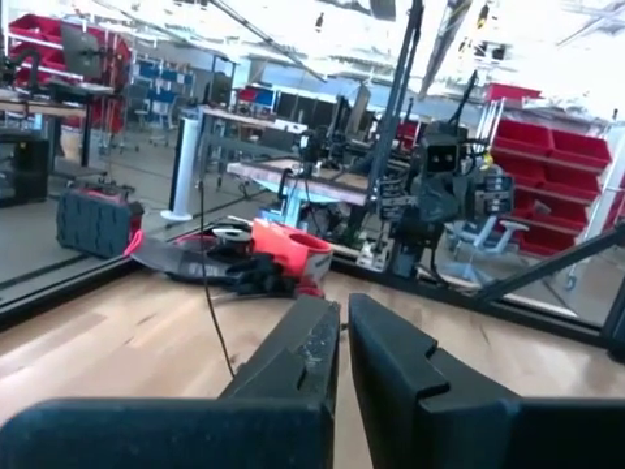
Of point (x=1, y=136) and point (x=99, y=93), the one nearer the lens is point (x=1, y=136).
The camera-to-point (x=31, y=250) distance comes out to 2.86 m.
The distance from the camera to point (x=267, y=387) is 0.06 m.
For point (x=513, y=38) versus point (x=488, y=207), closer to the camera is point (x=488, y=207).
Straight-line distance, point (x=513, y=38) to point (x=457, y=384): 4.89 m.
